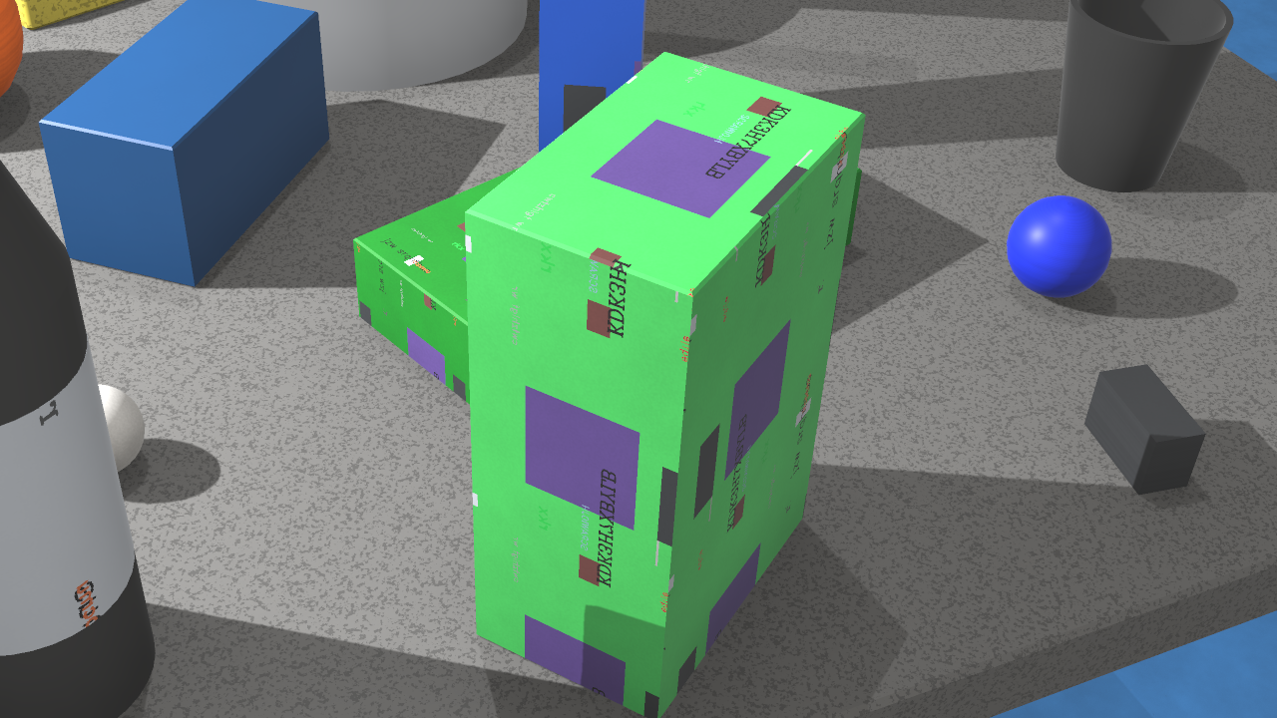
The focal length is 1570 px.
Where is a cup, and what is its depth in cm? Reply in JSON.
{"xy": [1132, 85], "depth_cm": 64.5}
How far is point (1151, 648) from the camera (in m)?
0.510
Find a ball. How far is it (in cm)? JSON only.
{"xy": [1059, 246], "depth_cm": 59.4}
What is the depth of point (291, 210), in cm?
64.4
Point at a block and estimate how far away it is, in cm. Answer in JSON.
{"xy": [1143, 429], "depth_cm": 52.5}
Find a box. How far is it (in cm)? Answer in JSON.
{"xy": [650, 369], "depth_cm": 37.3}
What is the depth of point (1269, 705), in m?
1.368
